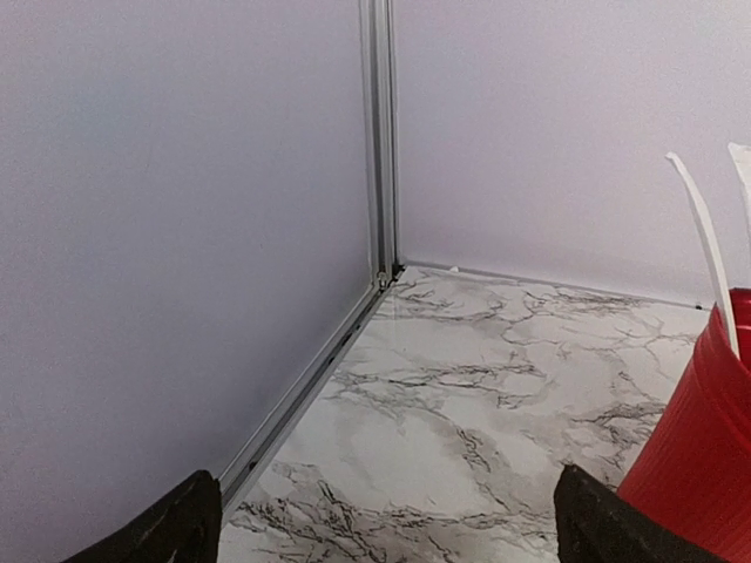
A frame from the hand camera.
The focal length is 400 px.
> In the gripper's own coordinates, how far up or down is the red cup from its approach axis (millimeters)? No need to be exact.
28 millimeters down
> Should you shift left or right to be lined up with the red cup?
Right
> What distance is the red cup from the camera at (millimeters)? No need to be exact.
About 112 millimeters
